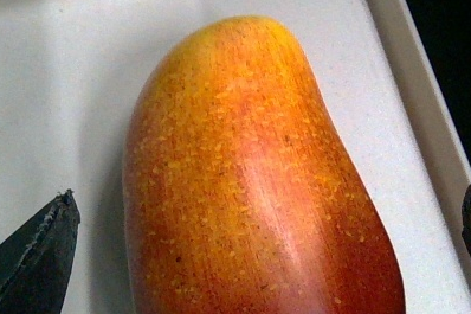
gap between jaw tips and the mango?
Distance is 0.5cm.
